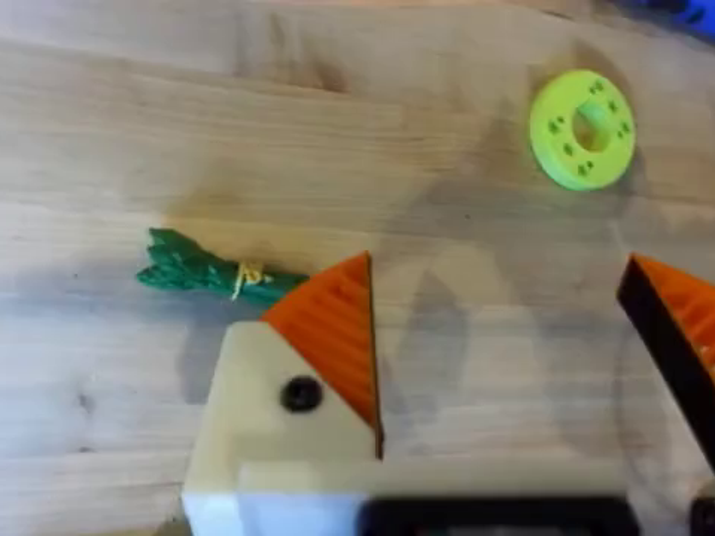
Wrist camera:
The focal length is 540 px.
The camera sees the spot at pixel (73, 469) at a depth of 12 inches.
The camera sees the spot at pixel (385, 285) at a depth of 15 inches.
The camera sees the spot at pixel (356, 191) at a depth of 15 inches.
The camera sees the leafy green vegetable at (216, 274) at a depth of 12 inches.
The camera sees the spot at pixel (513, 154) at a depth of 17 inches.
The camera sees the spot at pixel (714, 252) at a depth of 19 inches.
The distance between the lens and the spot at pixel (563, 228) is 17 inches.
